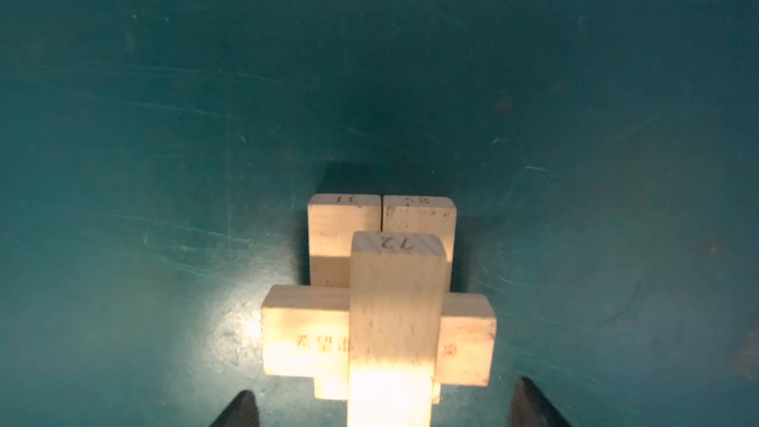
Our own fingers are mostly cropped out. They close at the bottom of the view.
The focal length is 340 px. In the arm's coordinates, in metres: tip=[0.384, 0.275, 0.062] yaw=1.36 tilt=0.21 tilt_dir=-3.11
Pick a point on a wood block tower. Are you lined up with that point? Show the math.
Wood block tower: at (388, 353)
Where the gripper would land: (363, 395)
Gap right in the picture ~ 0.006 m
Gap up in the picture ~ 0.014 m
Picture right, in the arm's axes = (cos(yaw), sin(yaw)) = (cos(1.36), sin(1.36)) = (0.209, 0.978)
Picture up, in the arm's axes = (-sin(yaw), cos(yaw)) = (-0.978, 0.209)
Move = gap right * picture right + gap up * picture up = 0.006 * (0.209, 0.978) + 0.014 * (-0.978, 0.209) = (-0.012, 0.009) m
Target = tip + move = (0.384, 0.275) + (-0.012, 0.009) = (0.372, 0.284) m
Distance to move = sqrt((-0.012)**2 + 0.009**2) = 0.015 m
Lined up (within 0.02 m)? 0.015 < 0.02, so yes
